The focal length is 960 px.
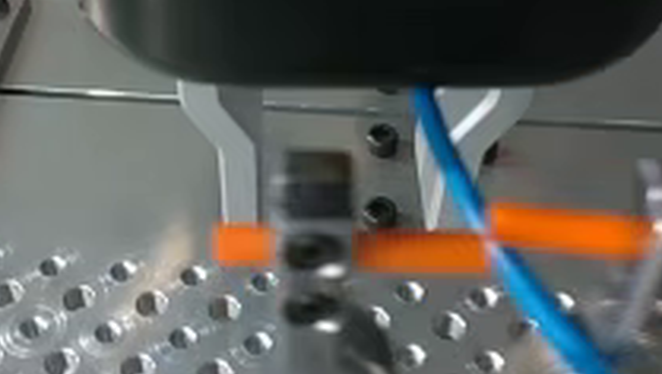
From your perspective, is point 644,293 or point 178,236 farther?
point 178,236

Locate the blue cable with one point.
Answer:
[508, 270]

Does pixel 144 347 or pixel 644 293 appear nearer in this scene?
pixel 644 293

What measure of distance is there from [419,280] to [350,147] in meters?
0.053

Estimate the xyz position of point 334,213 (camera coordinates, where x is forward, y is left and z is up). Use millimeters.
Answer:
(64, 0, -2)

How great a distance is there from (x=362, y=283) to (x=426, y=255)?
0.199m

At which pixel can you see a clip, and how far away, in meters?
(318,229), 0.064 meters

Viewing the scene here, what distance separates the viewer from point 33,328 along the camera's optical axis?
0.254m

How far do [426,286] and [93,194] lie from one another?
102mm

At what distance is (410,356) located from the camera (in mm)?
256

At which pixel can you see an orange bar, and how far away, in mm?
(559,229), 72 mm

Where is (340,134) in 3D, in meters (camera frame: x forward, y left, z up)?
(0.304, -0.003, 0.017)

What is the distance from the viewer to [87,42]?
33.0 centimetres

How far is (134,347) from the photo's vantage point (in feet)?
0.826

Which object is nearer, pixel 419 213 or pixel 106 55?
pixel 419 213

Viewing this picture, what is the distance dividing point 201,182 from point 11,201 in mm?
57

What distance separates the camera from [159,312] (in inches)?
10.19

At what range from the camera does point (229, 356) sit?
251 millimetres

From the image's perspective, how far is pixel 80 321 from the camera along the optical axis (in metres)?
0.256

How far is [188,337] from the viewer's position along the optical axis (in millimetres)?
255
